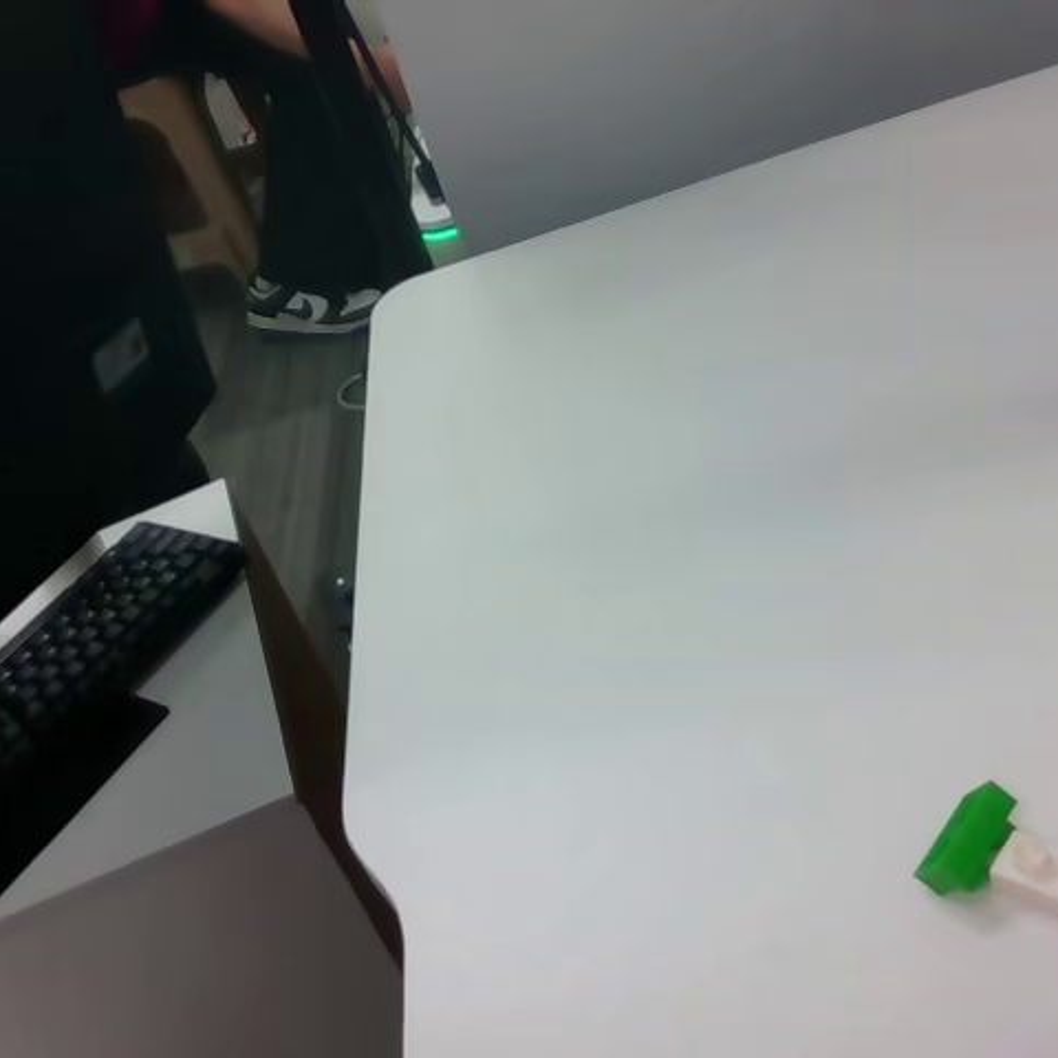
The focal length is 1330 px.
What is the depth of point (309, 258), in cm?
229.9
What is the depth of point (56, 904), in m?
0.783
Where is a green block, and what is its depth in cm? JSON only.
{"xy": [957, 865], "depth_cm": 36.5}
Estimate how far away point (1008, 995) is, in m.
0.347
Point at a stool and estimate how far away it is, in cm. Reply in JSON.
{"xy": [212, 225], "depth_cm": 241.3}
